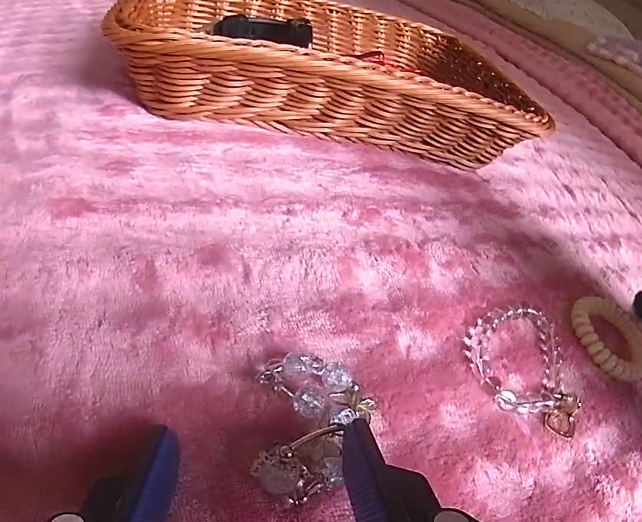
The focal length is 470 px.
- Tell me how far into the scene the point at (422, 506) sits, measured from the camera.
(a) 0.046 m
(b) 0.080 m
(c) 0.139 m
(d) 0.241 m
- (b)
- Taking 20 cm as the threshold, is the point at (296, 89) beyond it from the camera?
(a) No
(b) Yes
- (b)
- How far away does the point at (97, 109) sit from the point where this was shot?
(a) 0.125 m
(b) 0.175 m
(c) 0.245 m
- (c)
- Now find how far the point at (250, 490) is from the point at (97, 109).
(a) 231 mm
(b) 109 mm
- (a)
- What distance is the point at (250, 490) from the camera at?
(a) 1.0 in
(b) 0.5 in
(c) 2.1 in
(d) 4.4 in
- (d)
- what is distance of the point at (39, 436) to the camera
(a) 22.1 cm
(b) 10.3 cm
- (b)
